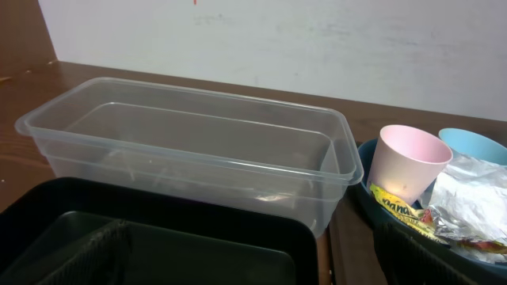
[INFO] gripper advance to level with the pale-pink cup at (393,172): 6.4 in
[INFO] fingers to the light-blue cup at (469,143) forward along the tool axis: 8.3 in
[INFO] lateral move to align with the pale-pink cup at (393,172): 5.8 in right
[INFO] the light-blue cup at (469,143) L/R of the jaws: right
